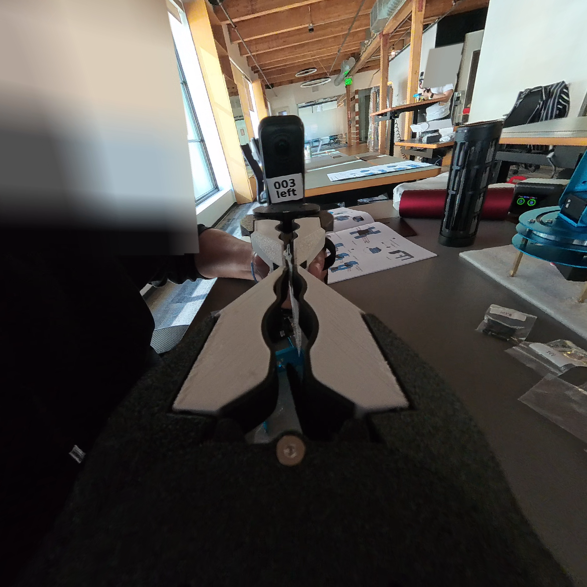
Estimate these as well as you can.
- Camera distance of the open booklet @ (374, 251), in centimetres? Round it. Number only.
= 47
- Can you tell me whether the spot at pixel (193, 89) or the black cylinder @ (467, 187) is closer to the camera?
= black cylinder @ (467, 187)
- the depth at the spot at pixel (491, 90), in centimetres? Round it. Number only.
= 498
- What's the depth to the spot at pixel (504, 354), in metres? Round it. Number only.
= 0.24
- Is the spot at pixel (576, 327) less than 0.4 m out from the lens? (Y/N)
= Y
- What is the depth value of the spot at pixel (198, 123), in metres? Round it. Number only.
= 4.21
